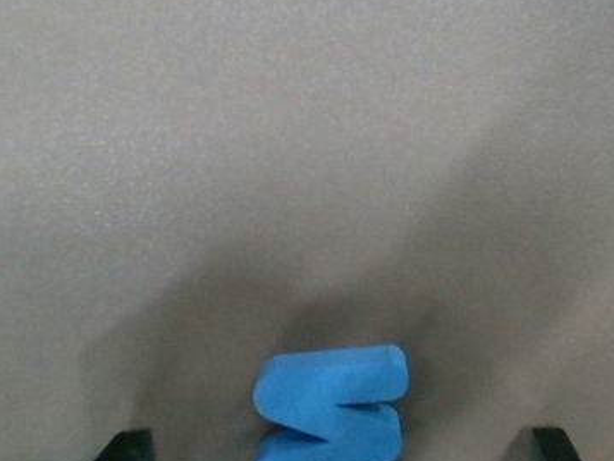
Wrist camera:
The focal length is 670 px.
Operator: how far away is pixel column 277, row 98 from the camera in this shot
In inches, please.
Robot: approximately 5 inches
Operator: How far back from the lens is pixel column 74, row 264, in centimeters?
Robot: approximately 14 centimeters
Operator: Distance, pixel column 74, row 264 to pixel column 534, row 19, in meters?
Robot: approximately 0.10 meters
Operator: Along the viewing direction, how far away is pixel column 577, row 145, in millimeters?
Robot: approximately 126 millimeters
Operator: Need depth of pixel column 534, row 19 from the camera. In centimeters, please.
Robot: approximately 12 centimeters
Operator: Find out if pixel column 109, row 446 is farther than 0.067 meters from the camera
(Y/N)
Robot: Y
